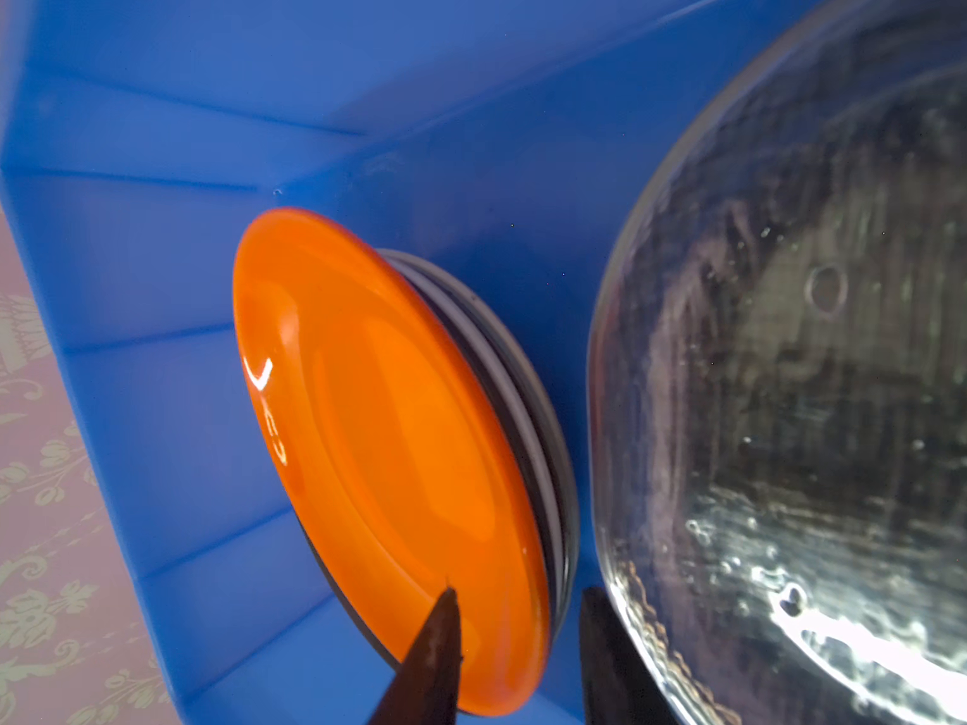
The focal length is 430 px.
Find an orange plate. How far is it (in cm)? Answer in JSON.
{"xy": [390, 452], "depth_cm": 15.9}
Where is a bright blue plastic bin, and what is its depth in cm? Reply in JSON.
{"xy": [180, 138], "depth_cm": 14.2}
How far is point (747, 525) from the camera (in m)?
0.093
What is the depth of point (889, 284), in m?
0.067
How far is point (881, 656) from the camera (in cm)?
8.4
